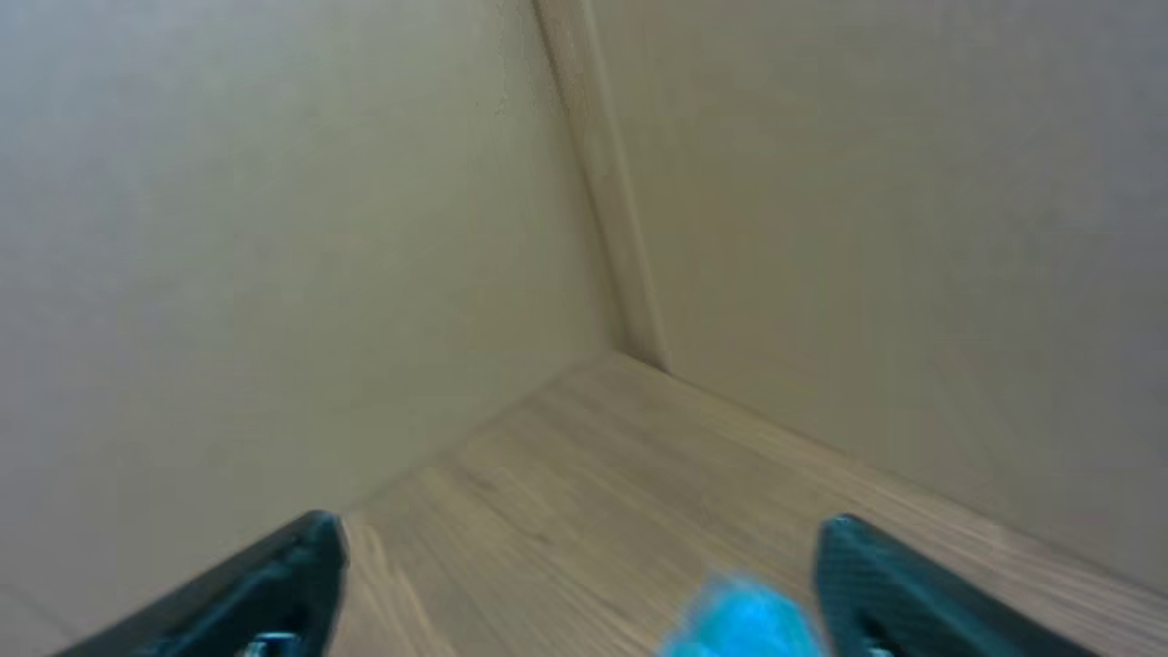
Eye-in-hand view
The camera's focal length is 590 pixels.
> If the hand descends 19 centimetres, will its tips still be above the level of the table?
yes
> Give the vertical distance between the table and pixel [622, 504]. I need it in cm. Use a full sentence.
Relative to the table, the height of pixel [622, 504] is 0.0 centimetres.
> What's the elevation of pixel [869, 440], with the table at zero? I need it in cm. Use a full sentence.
Relative to the table, the height of pixel [869, 440] is 2.5 centimetres.
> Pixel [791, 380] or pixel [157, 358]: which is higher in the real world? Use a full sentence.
Of pixel [791, 380] and pixel [157, 358], pixel [157, 358] is higher.
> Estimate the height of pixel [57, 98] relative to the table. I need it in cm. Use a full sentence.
Relative to the table, the height of pixel [57, 98] is 46.1 centimetres.
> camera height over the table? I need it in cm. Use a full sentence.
The camera is 42.2 centimetres above the table.
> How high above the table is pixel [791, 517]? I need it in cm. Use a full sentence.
Pixel [791, 517] is 0.0 centimetres above the table.
